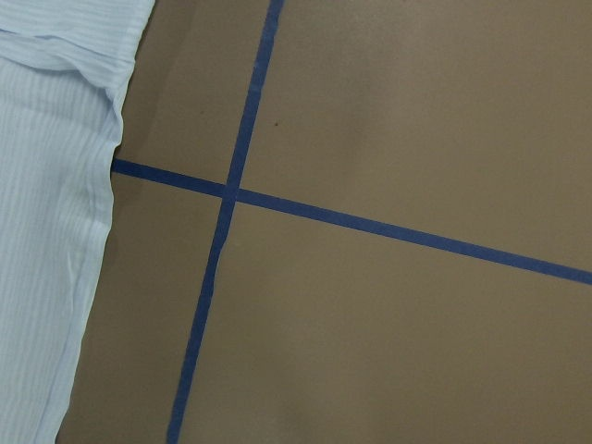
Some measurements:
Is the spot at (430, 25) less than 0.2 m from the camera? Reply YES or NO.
NO
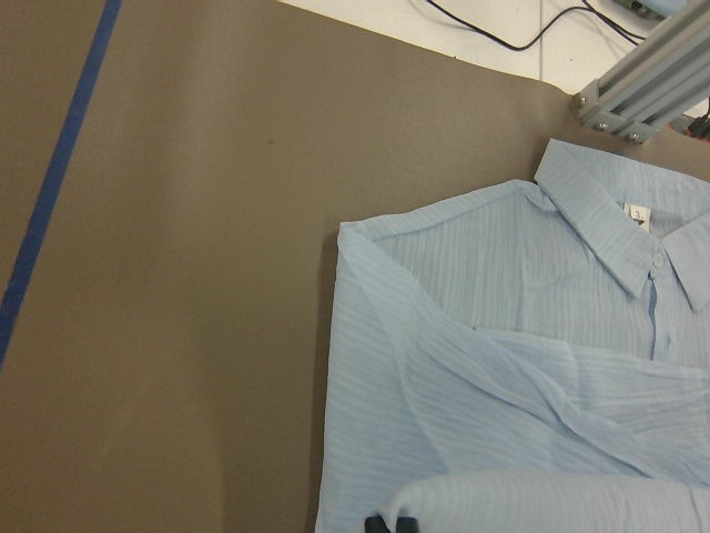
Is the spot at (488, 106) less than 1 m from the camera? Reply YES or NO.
YES
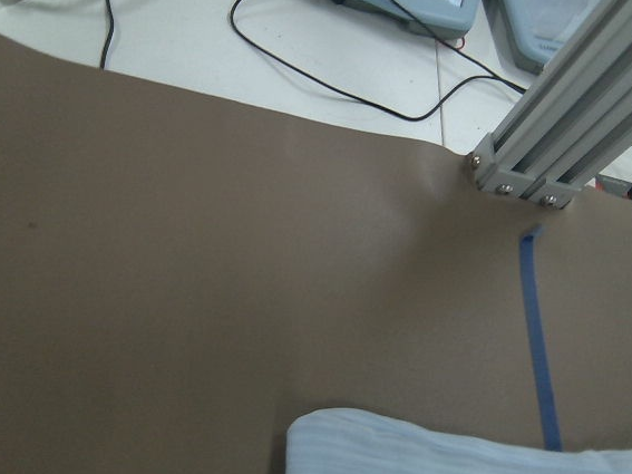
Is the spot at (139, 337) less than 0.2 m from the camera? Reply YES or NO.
NO
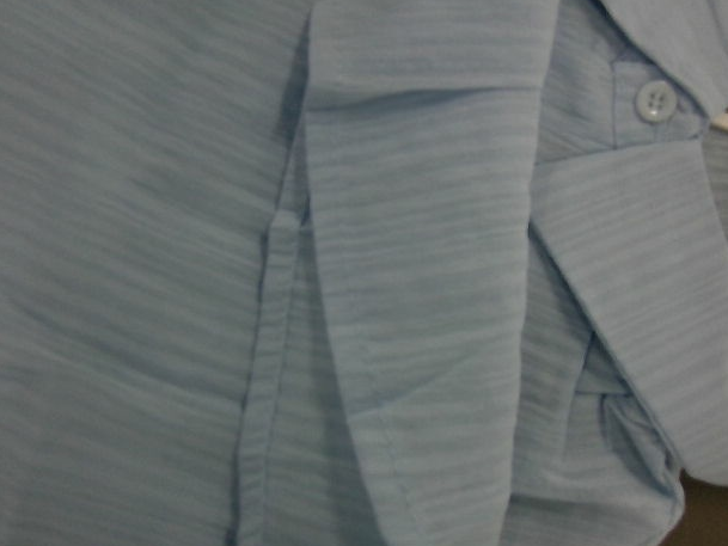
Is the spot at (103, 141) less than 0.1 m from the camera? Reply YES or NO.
NO
